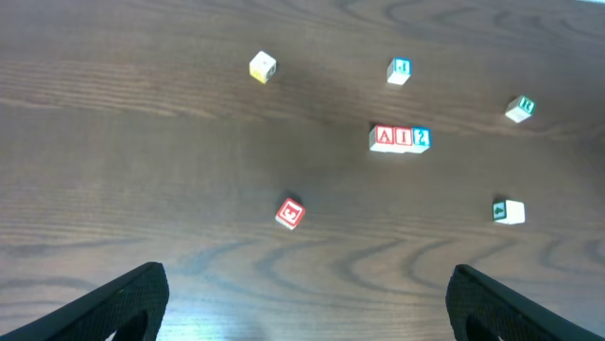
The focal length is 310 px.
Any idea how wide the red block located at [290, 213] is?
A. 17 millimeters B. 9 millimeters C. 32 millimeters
C.
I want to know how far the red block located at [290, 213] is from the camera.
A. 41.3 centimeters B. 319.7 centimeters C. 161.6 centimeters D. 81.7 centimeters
A.
